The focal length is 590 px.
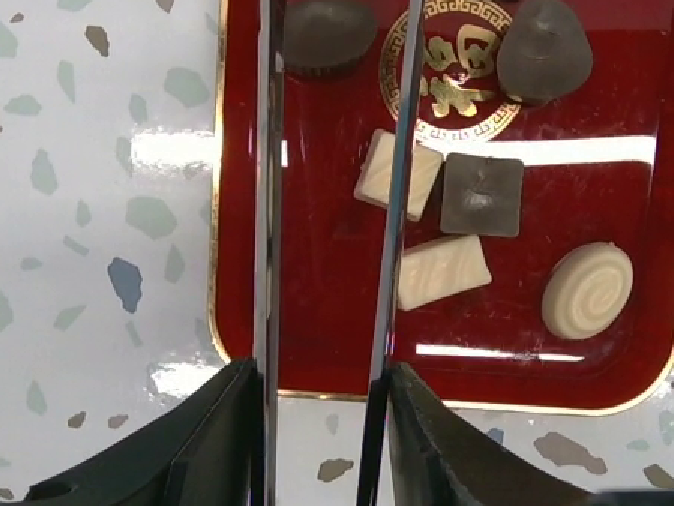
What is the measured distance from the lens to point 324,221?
221 mm

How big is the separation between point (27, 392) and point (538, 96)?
0.732 ft

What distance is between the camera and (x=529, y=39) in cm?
19.5

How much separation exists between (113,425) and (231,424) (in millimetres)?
147

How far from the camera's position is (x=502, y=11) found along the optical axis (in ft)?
0.695

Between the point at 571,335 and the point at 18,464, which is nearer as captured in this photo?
the point at 571,335

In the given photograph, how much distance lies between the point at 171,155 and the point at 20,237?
68 mm

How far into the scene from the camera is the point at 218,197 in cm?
20.3

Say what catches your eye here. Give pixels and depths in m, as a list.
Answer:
- gold emblem [449,74]: 0.214 m
- dark square [481,192]: 0.200 m
- red tray [312,340]: 0.226 m
- cream swirl round [586,292]: 0.205 m
- chocolate [327,33]: 0.196 m
- grey-brown dome [544,50]: 0.194 m

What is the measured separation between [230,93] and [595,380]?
170mm

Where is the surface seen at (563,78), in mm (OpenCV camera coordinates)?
(76, -58, 195)

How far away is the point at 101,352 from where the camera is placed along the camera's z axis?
23.1cm

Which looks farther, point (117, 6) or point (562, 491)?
point (117, 6)

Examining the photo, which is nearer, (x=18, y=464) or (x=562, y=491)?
(x=562, y=491)

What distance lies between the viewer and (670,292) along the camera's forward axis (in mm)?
203

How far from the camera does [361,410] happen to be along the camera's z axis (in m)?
0.228

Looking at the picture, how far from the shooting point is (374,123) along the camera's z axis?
0.714 feet

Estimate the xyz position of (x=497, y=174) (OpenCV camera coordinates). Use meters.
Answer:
(0.055, -0.027, 0.199)
